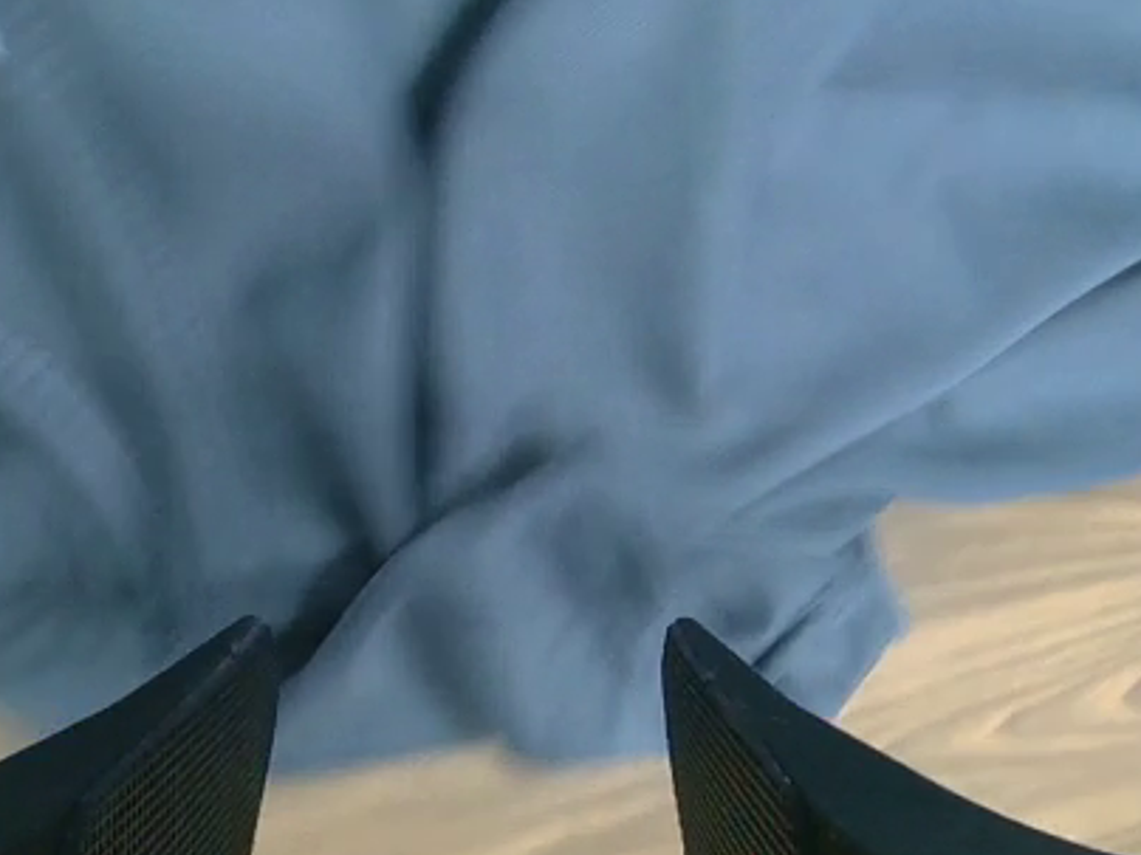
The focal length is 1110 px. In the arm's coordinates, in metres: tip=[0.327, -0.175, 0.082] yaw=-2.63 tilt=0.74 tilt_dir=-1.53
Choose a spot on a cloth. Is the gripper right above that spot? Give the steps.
Cloth: at (461, 244)
Where the gripper would land: (355, 542)
Gap right in the picture ≈ 0.014 m
Gap up in the picture ≈ 0.052 m
Picture right, in the arm's axes = (cos(yaw), sin(yaw)) = (cos(-2.63), sin(-2.63)) = (-0.872, -0.490)
Picture up, in the arm's axes = (-sin(yaw), cos(yaw)) = (0.490, -0.872)
Move = gap right × picture right + gap up × picture up = 0.014 × (-0.872, -0.490) + 0.052 × (0.490, -0.872) = (0.013, -0.052) m
New position = tip + move = (0.327, -0.175) + (0.013, -0.052) = (0.340, -0.227) m
Length of the move = √(0.013² + (-0.052)²) = 0.054 m
Lined up (within 0.02 m)? 0.054 ≥ 0.02, so no
